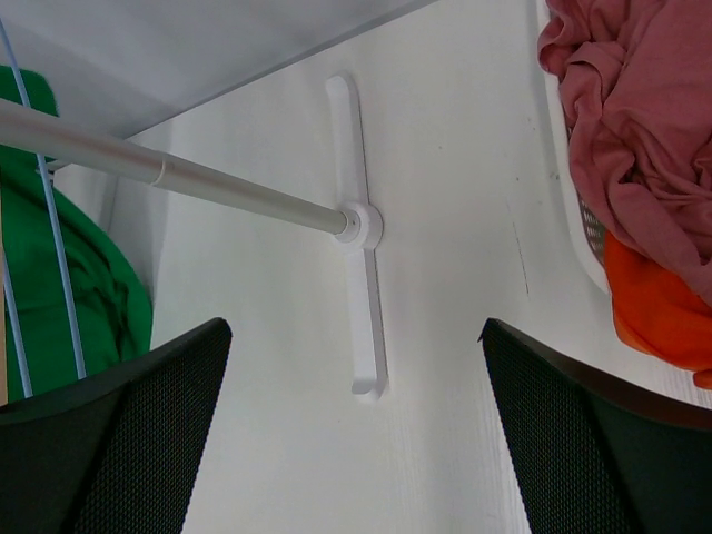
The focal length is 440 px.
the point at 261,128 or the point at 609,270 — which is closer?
the point at 609,270

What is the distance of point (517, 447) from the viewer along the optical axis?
11.7cm

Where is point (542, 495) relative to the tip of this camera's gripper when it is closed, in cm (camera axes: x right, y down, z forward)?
(4.4, 3.6, -4.8)

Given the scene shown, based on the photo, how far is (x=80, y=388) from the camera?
0.09 m

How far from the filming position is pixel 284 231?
1.819 ft

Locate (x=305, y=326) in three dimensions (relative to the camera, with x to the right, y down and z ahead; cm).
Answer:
(-6.7, 6.7, 52.2)

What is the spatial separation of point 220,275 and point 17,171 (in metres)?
0.26

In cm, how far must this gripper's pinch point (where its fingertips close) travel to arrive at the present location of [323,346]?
36.5

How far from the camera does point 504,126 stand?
43.0 cm

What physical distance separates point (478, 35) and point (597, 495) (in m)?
0.48

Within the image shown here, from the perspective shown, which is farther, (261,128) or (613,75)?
(261,128)

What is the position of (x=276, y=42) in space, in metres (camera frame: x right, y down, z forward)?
(-0.109, -0.294, 0.558)

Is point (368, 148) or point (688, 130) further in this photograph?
point (368, 148)

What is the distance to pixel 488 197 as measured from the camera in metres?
0.43

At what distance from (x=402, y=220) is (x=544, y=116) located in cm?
17.2

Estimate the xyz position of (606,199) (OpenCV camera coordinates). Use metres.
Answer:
(0.167, -0.048, 0.294)

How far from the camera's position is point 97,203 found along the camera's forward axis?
79.0cm

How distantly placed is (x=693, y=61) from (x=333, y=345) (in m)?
0.39

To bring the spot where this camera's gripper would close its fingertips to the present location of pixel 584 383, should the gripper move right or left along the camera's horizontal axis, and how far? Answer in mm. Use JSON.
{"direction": "right", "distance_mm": 47}

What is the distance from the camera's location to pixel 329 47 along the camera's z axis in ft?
1.83

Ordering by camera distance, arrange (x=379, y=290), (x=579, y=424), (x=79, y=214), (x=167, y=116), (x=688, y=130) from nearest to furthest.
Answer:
(x=579, y=424) → (x=688, y=130) → (x=379, y=290) → (x=79, y=214) → (x=167, y=116)

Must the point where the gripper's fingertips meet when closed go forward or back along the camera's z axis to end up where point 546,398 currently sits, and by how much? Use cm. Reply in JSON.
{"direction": "back", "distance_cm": 5.1}

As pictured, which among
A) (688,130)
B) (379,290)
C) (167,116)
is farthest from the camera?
(167,116)

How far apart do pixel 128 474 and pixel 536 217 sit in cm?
39.3

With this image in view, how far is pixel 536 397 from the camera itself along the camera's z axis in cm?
10.4

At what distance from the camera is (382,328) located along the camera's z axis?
0.47 metres

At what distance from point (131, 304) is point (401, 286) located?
1.370 feet
